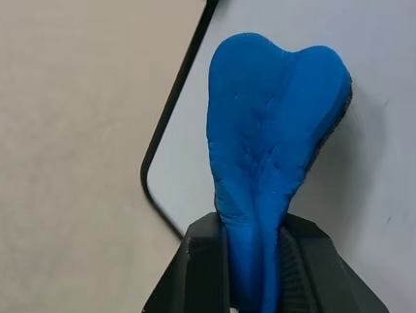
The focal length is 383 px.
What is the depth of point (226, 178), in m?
0.091
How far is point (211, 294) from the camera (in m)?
0.066
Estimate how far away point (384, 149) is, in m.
0.100
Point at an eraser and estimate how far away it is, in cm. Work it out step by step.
Position in the image: (274, 145)
Opposite edges: (238, 310), (286, 50)
Span in the image = √((286 - 238)² + (310 - 50)²) = 264 px
Actual span ≈ 6.8 cm
Distance = focal length × actual span / span in the image = 383 × 6.8 / 264 = 9.9 cm
